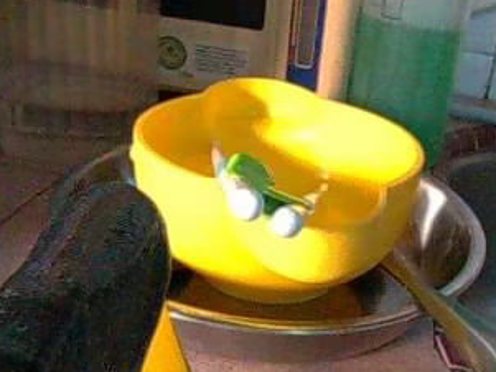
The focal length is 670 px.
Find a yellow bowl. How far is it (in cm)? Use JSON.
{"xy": [312, 139], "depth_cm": 30.8}
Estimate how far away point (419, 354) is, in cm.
24.2
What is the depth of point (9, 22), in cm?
33.1
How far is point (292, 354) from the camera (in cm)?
22.2
